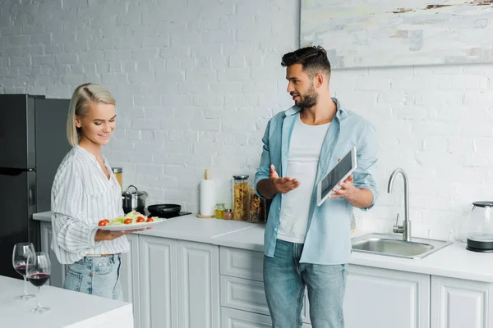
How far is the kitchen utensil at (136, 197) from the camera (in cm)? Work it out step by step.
Opposite edges: (130, 184), (130, 212)
Real span ≈ 18.8 cm
Span in pixels = 212 - 184 = 28 px
Focal length ≈ 630 px
Depth = focal length · real span / span in pixels = 630 · 18.8 / 28 = 423.0 cm
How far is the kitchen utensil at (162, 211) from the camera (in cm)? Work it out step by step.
Opposite edges: (147, 210), (180, 210)
Real span ≈ 22.0 cm
Span in pixels = 180 - 147 = 33 px
Depth = focal length · real span / span in pixels = 630 · 22.0 / 33 = 420.0 cm
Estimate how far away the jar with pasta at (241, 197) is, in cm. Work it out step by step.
Opposite edges: (240, 174), (240, 220)
Real span ≈ 28.6 cm
Span in pixels = 220 - 174 = 46 px
Depth = focal length · real span / span in pixels = 630 · 28.6 / 46 = 391.7 cm
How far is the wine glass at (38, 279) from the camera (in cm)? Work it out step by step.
Opposite edges: (38, 252), (38, 312)
Real span ≈ 20.0 cm
Span in pixels = 312 - 252 = 60 px
Depth = focal length · real span / span in pixels = 630 · 20.0 / 60 = 210.0 cm
